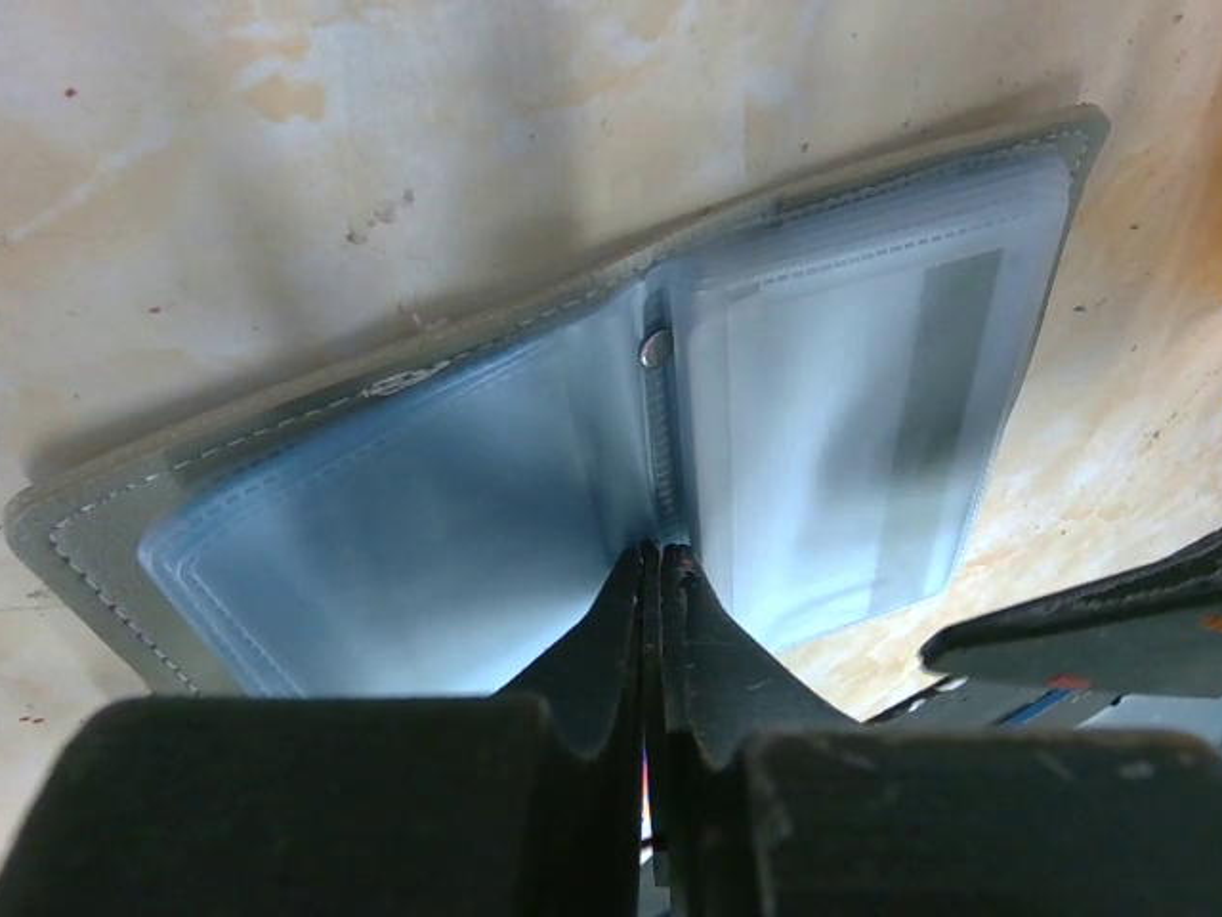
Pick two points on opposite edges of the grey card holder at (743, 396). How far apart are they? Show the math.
Real size ≈ 14.4 cm
Opposite edges: (107, 641), (1035, 332)
Apparent size = √((1035 - 107)² + (641 - 332)²) = 978 px
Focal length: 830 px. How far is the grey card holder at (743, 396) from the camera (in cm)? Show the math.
Depth = focal length × real size / apparent size = 830 × 14.4 / 978 = 12.2 cm
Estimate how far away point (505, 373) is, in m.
0.106
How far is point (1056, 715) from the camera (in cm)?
36.5
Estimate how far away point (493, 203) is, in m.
0.098
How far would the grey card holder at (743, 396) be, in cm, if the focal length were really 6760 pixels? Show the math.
Depth = focal length × real size / apparent size = 6760 × 14.4 / 978 = 99.5 cm
